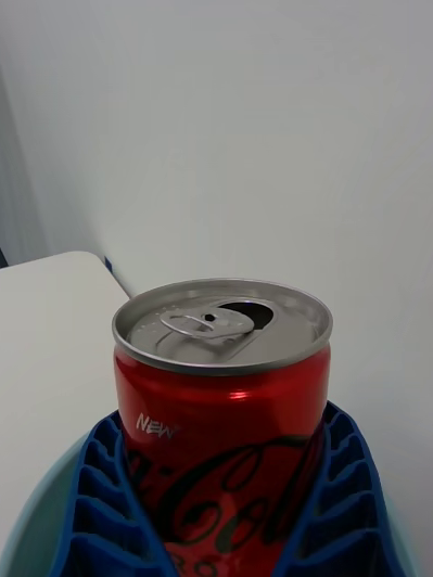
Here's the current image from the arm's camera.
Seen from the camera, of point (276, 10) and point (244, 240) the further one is point (244, 240).
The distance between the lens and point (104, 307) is 0.604 metres.
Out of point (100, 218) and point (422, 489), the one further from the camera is point (100, 218).
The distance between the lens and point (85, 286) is 0.634 metres.
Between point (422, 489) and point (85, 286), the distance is 0.500 metres.
